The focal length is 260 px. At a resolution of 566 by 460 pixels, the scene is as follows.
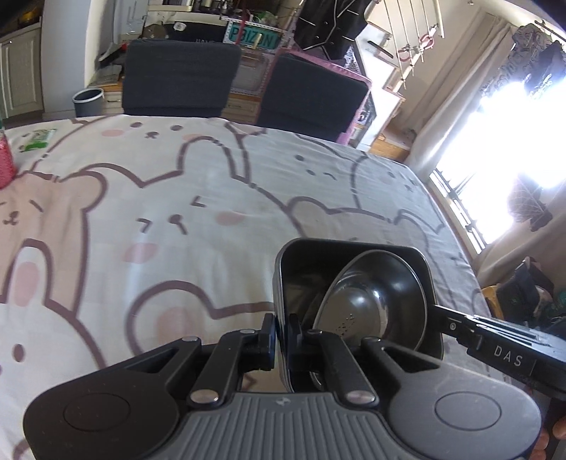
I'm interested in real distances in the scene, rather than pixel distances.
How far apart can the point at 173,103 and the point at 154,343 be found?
839 mm

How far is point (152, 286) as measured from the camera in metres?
0.279

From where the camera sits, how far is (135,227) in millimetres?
311

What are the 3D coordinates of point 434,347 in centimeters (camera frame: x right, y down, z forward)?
(11.6, 6.7, 16.9)

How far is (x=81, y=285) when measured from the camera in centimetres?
24.4

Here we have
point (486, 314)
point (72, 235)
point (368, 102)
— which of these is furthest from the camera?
point (368, 102)

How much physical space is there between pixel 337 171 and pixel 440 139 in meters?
2.497

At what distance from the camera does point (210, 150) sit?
0.442m

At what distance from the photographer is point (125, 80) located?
0.600m

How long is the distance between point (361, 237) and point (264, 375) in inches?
11.41

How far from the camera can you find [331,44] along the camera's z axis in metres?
1.394

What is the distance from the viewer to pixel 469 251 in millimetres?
2102

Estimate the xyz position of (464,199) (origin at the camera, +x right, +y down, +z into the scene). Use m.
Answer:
(1.970, -0.639, 2.307)

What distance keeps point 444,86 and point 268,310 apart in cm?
320.3

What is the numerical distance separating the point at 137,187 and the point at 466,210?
9.536 feet

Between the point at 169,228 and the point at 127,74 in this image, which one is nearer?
the point at 169,228

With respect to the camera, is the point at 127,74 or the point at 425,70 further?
the point at 425,70

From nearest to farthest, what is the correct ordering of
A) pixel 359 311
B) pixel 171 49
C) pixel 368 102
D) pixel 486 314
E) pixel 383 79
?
pixel 359 311, pixel 486 314, pixel 171 49, pixel 383 79, pixel 368 102

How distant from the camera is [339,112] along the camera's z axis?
0.951 m

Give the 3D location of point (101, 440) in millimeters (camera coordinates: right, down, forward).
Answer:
(-39, 40, 37)

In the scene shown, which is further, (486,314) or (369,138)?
(369,138)

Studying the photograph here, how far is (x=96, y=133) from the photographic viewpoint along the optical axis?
1.239 feet

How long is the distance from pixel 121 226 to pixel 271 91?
0.840 m
